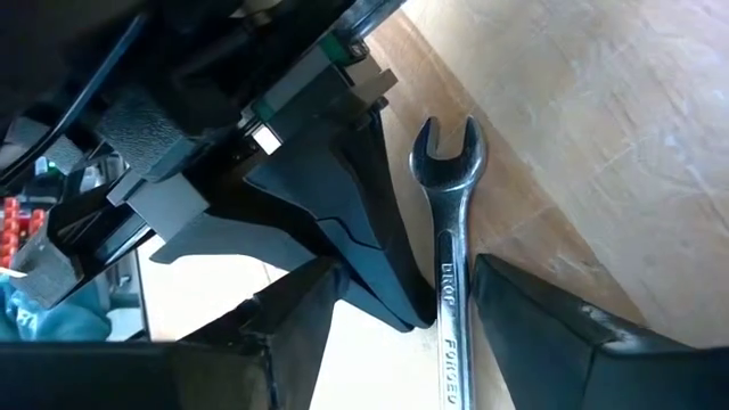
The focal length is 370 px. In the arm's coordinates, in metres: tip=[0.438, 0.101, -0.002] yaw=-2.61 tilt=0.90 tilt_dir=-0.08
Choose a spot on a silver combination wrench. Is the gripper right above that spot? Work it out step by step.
Silver combination wrench: pixel (450, 262)
Where the gripper would land: (405, 269)
Error right in the image ≈ 0.009 m
Error up in the image ≈ 0.002 m
Image right, in the arm's axes = (cos(yaw), sin(yaw)) = (cos(-2.61), sin(-2.61)) = (-0.862, -0.507)
Image up, in the arm's axes = (-sin(yaw), cos(yaw)) = (0.507, -0.862)
Move = error right · image right + error up · image up = 0.009 · (-0.862, -0.507) + 0.002 · (0.507, -0.862) = (-0.007, -0.006) m
Goal = tip + move = (0.438, 0.101) + (-0.007, -0.006) = (0.431, 0.095) m
Length of the move = √((-0.007)² + (-0.006)²) = 0.009 m
Lined up (within 0.02 m)? 0.009 < 0.02, so yes
